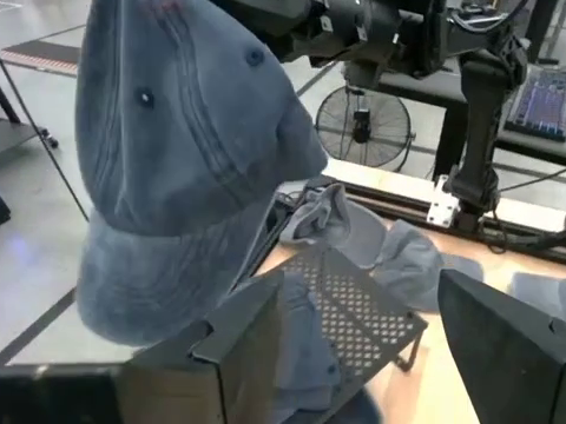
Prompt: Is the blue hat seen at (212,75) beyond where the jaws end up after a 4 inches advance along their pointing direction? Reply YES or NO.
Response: NO

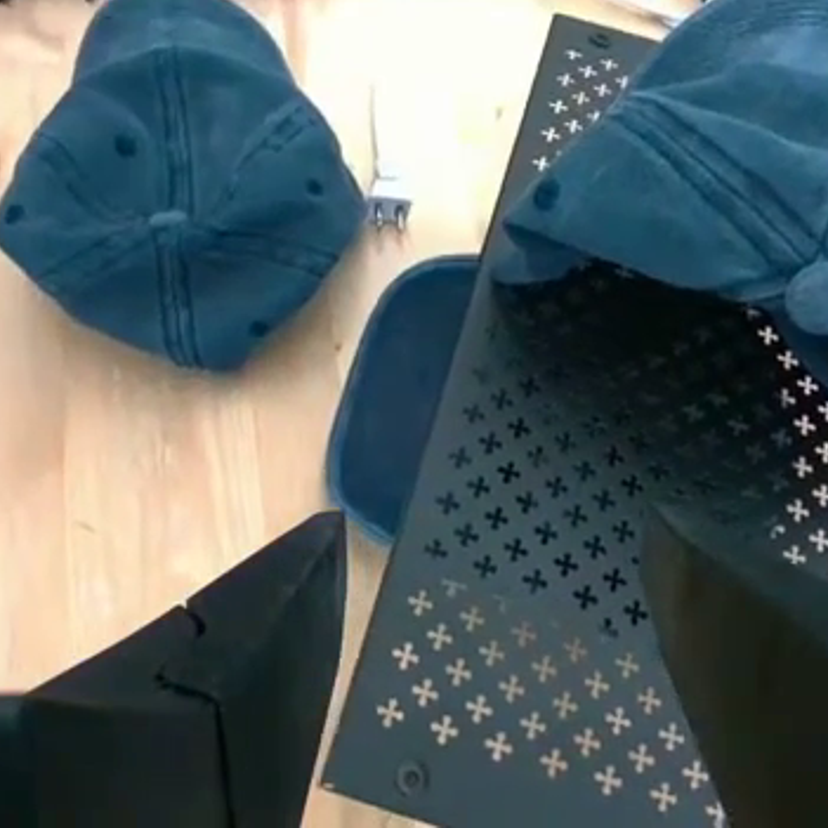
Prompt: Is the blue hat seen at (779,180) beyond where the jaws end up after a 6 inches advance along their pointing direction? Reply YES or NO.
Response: NO

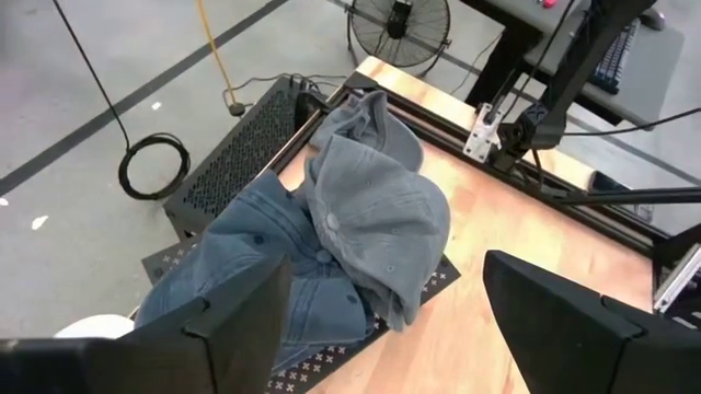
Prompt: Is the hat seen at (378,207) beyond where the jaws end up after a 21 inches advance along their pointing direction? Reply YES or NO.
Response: NO

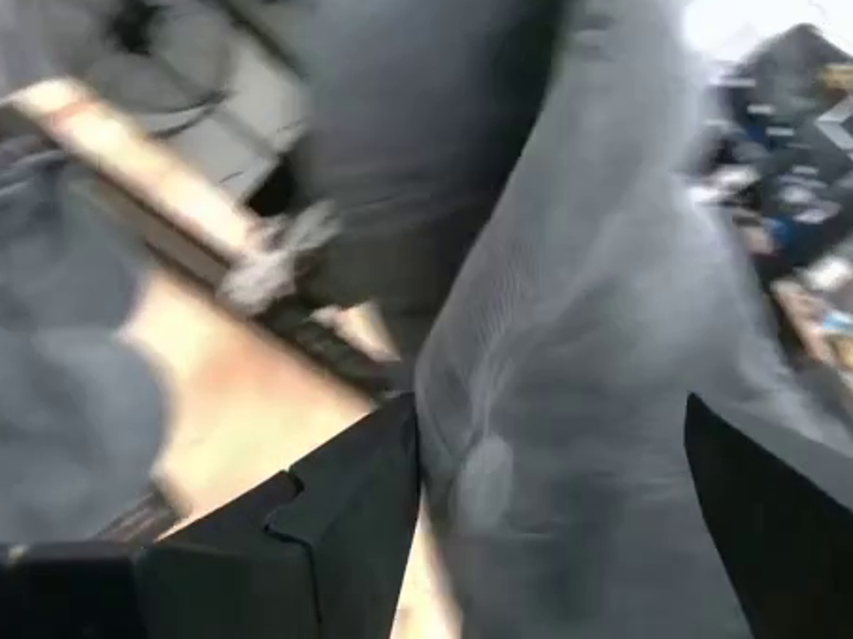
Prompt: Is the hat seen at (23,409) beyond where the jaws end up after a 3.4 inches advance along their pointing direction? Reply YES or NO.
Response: YES

